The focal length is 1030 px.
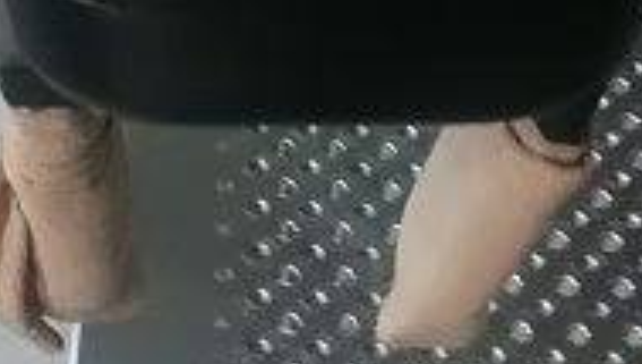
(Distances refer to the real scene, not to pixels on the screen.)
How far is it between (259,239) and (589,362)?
122mm

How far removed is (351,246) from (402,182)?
0.128ft

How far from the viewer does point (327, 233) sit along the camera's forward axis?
38.5 centimetres

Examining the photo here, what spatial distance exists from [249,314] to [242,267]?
20mm

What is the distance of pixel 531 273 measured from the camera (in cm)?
38.5

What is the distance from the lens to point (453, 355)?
0.359 metres

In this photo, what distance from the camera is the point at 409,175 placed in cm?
40.8

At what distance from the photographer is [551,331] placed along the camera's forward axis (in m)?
0.370

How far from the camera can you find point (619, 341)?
0.372 metres

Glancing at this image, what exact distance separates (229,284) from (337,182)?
0.064m

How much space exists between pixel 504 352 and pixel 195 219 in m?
0.120

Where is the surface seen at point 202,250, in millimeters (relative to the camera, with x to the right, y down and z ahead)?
(-43, 25, 374)

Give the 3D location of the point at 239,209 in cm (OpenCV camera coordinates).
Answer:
(-3.1, 1.0, 38.7)

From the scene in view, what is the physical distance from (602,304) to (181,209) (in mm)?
156

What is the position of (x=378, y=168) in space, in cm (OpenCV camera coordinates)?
(2.2, -0.5, 40.8)

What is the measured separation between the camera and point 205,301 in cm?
36.0

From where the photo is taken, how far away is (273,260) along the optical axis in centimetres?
37.4

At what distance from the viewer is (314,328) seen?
359 millimetres
